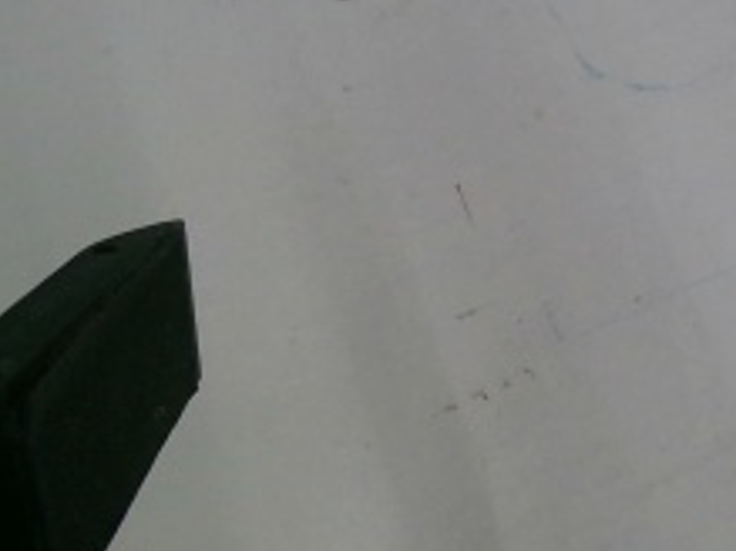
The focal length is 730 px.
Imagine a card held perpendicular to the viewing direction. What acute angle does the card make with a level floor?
Approx. 9 deg.
